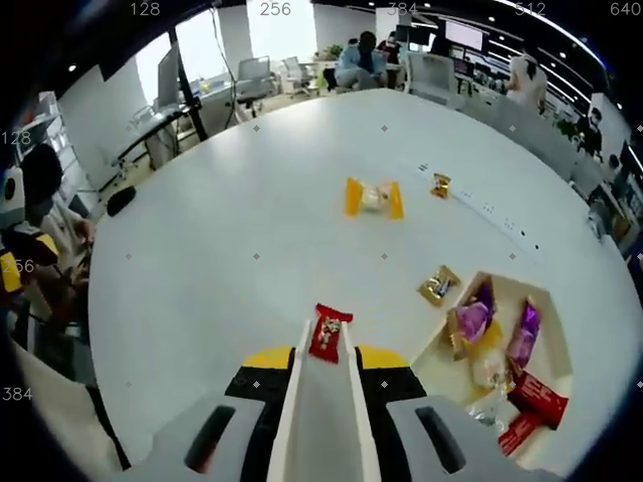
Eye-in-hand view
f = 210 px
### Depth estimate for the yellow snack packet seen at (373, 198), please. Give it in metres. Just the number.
0.24

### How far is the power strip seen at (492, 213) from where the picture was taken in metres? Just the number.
0.24

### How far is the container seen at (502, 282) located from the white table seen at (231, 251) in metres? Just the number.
0.29

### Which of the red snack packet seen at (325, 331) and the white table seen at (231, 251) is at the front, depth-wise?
red snack packet

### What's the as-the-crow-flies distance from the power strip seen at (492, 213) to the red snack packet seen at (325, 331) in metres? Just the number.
0.29

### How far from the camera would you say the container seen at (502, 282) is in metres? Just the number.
0.15

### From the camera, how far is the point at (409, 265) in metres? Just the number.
0.20

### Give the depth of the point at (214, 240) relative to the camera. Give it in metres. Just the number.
0.23

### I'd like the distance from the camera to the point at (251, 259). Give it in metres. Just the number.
0.22

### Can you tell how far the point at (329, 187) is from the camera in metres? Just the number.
0.28

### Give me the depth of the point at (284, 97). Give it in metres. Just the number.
3.38

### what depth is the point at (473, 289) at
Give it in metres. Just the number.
0.15

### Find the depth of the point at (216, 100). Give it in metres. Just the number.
1.59

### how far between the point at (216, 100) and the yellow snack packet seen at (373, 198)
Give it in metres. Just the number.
2.33

